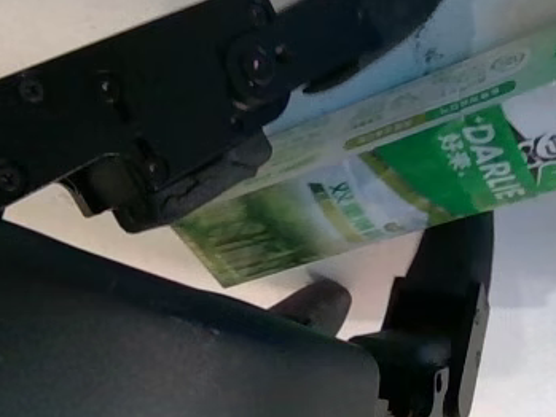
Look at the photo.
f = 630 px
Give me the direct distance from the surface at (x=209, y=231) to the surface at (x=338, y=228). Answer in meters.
Somewhere around 0.037 meters.

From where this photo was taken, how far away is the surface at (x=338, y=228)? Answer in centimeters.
Somewhere near 16.7 centimeters.

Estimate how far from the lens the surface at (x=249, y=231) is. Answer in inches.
Estimated at 6.9 inches.

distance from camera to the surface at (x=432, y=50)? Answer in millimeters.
It's about 159 millimeters away.

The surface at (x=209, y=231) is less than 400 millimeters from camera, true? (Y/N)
Y

